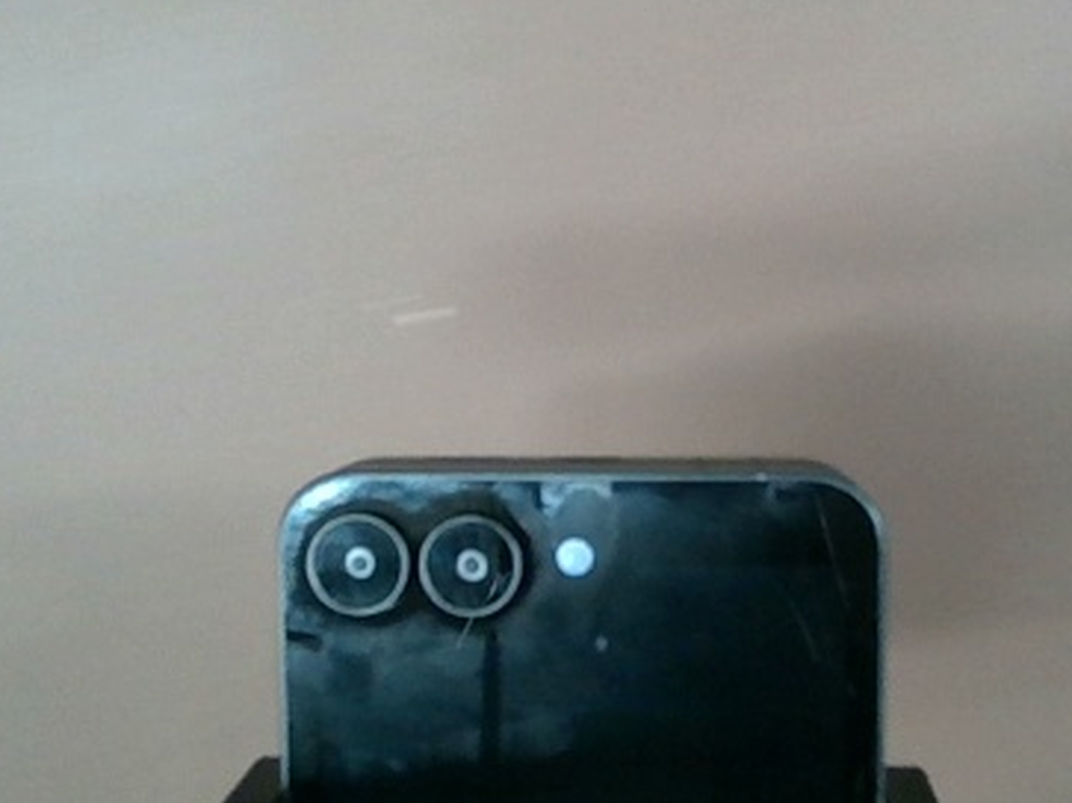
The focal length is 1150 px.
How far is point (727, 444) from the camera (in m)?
0.320
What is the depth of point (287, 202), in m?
0.296
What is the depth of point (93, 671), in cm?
31.4
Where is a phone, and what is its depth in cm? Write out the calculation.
Position in the image: (586, 757)
Opposite edges: (287, 779), (881, 779)
Size in the image = 881 − 287 = 594 px
Actual size ≈ 7.3 cm
Distance from the camera = focal length × actual size / size in the image = 1150 × 7.3 / 594 = 14.1 cm
